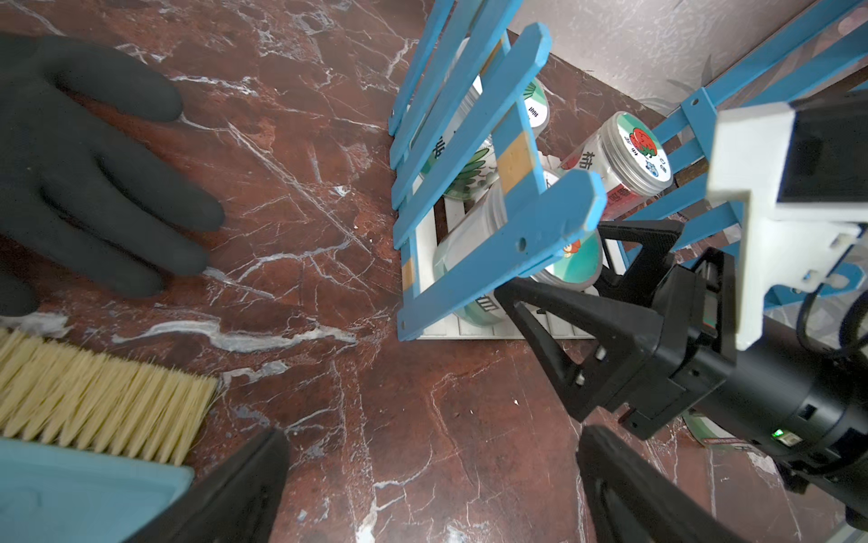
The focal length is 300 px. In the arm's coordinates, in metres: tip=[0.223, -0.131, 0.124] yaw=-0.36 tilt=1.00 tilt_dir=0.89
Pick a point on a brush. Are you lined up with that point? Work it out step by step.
Brush: pixel (86, 400)
Going straight down, the gripper lands at: (349, 435)
Error right in the picture ≈ -0.125 m
Error up in the picture ≈ 0.015 m
Picture right, in the arm's axes = (cos(yaw), sin(yaw)) = (cos(-0.36), sin(-0.36)) = (0.936, -0.352)
Picture up, in the arm's axes = (-sin(yaw), cos(yaw)) = (0.352, 0.936)
Move = error right × picture right + error up × picture up = -0.125 × (0.936, -0.352) + 0.015 × (0.352, 0.936) = (-0.112, 0.058) m
New position = tip + move = (0.223, -0.131) + (-0.112, 0.058) = (0.111, -0.073) m
Length of the move = √((-0.112)² + 0.058²) = 0.126 m
Lined up (within 0.02 m)? 0.126 ≥ 0.02, so no
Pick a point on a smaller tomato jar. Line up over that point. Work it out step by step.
Smaller tomato jar: pixel (622, 151)
Going straight down, the gripper lands at: (349, 435)
Error right in the picture ≈ 0.199 m
Error up in the picture ≈ 0.214 m
Picture right, in the arm's axes = (cos(yaw), sin(yaw)) = (cos(-0.36), sin(-0.36)) = (0.936, -0.352)
Picture up, in the arm's axes = (-sin(yaw), cos(yaw)) = (0.352, 0.936)
Move = error right × picture right + error up × picture up = 0.199 × (0.936, -0.352) + 0.214 × (0.352, 0.936) = (0.262, 0.130) m
New position = tip + move = (0.223, -0.131) + (0.262, 0.130) = (0.485, -0.001) m
Length of the move = √(0.262² + 0.130²) = 0.292 m
Lined up before the move (within 0.02 m)? 0.292 ≥ 0.02, so no
